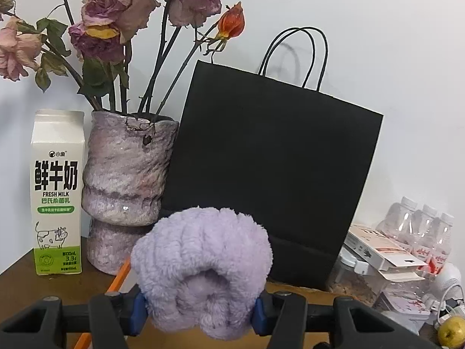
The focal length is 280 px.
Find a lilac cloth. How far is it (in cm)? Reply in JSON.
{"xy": [203, 264], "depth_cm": 10.8}
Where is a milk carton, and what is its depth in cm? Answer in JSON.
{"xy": [59, 138], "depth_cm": 31.3}
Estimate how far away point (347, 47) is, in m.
0.36
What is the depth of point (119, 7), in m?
0.20
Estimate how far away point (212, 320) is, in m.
0.12
